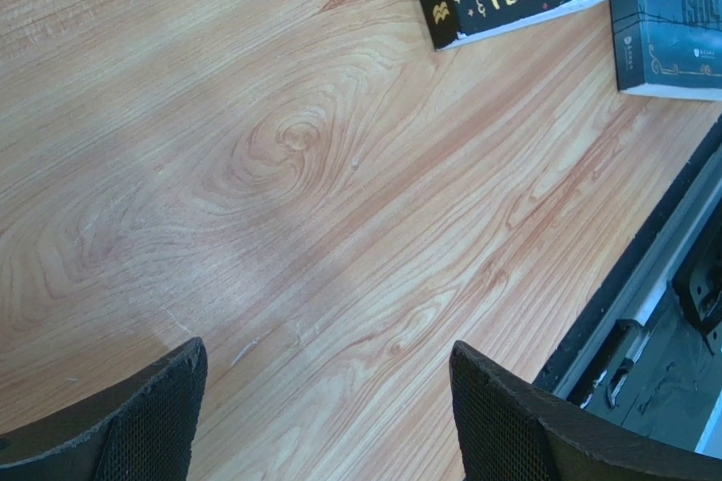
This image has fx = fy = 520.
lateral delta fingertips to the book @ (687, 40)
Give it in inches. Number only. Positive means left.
-8.9

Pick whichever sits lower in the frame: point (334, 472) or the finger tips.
point (334, 472)

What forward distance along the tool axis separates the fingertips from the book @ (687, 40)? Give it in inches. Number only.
9.8

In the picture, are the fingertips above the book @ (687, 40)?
no

